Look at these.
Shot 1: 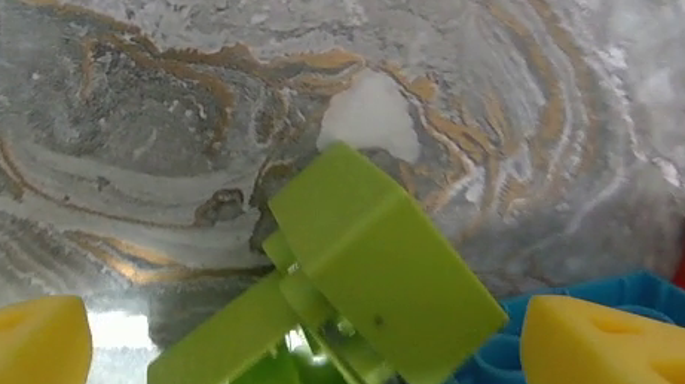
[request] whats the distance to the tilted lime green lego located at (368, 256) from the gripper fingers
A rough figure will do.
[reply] ~0.02 m
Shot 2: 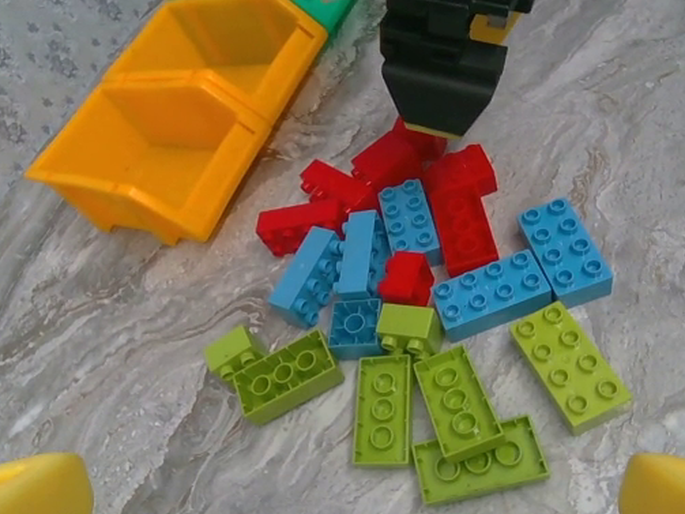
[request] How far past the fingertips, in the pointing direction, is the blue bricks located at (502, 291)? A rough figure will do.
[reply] ~0.21 m
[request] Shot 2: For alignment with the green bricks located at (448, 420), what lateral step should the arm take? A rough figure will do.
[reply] right: 0.05 m
